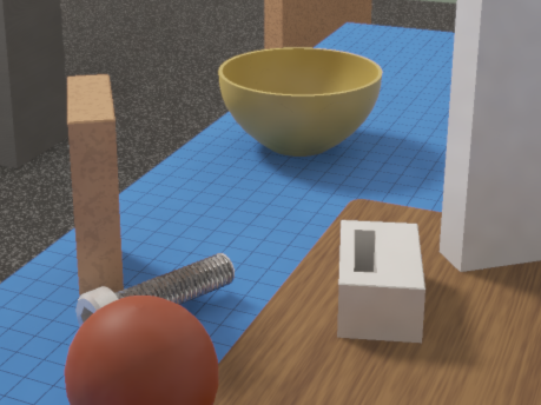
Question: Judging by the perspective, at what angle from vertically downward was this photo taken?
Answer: 65°

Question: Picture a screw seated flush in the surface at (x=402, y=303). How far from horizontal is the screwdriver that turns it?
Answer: 0°

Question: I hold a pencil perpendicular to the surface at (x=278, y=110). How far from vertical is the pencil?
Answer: 81°

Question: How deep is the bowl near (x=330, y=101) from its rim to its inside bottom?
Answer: 1.7 inches

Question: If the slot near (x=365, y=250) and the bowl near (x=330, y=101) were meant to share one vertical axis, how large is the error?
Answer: 7.9 inches

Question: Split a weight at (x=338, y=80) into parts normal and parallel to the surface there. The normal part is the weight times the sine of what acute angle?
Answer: 20°

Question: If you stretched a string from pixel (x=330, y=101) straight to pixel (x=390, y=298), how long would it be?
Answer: 7.4 inches

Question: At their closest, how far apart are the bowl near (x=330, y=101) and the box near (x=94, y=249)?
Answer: 5.0 inches

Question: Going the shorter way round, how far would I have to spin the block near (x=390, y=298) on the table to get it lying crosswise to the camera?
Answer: 85°

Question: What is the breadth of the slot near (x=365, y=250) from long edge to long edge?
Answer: 0.4 inches

